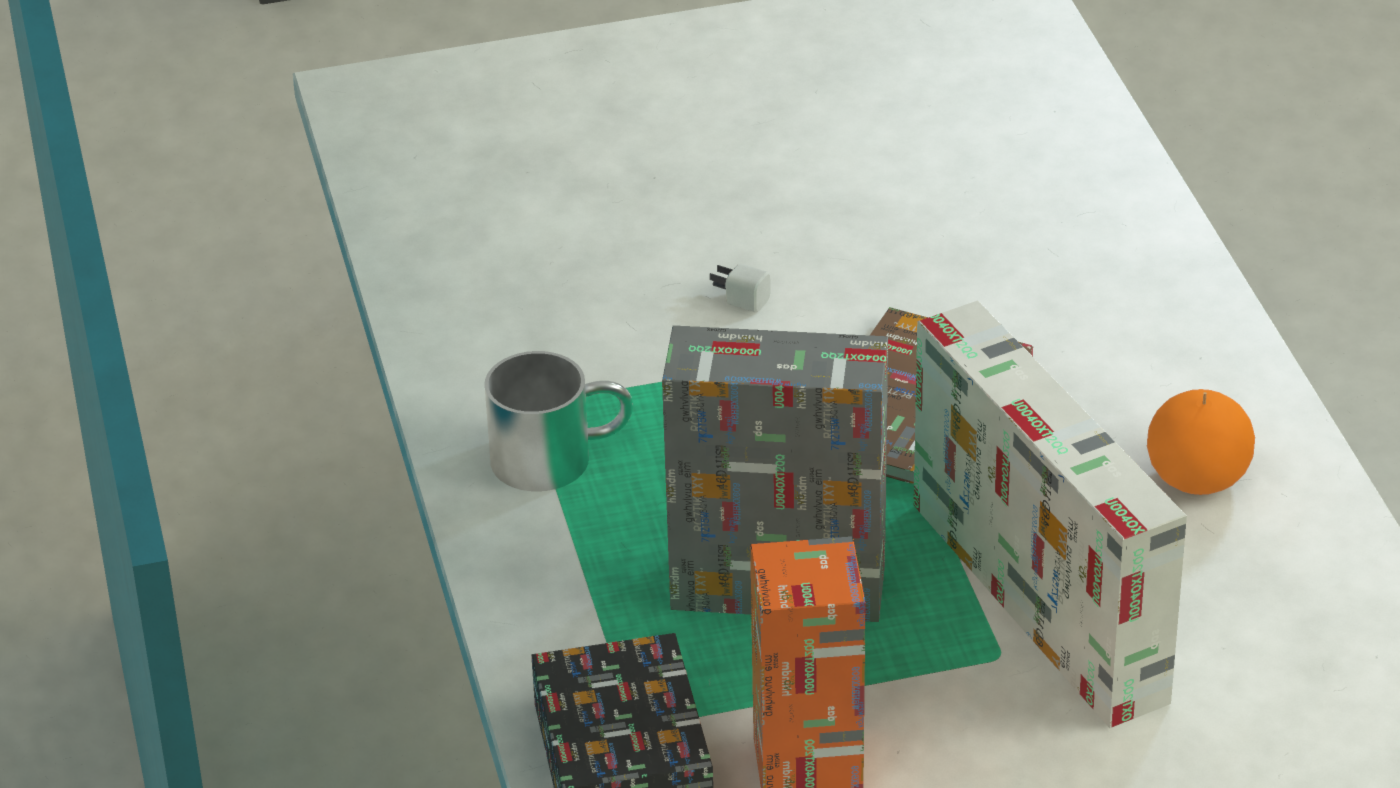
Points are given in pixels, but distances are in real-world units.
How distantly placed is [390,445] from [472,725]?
43.6 centimetres

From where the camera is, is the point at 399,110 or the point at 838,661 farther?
the point at 399,110

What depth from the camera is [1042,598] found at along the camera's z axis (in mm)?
2599

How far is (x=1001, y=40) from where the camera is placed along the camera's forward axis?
128.19 inches

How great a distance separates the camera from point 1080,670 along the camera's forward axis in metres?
2.579

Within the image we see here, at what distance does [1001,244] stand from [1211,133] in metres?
1.242

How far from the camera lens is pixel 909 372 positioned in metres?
2.864

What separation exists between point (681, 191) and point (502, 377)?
36.4 centimetres

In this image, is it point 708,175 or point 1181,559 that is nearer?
point 1181,559

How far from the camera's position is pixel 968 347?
2618mm

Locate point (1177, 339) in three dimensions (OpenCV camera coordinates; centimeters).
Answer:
(38.7, -4.4, 291.2)

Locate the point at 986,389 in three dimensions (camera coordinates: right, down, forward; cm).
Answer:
(20.6, -0.3, 258.0)

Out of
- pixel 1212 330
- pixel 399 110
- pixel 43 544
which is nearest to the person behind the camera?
pixel 1212 330

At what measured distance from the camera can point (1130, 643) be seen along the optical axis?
2.520 metres

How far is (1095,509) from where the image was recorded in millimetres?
2476

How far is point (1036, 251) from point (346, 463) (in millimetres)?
1018

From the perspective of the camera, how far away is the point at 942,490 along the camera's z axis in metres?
2.700
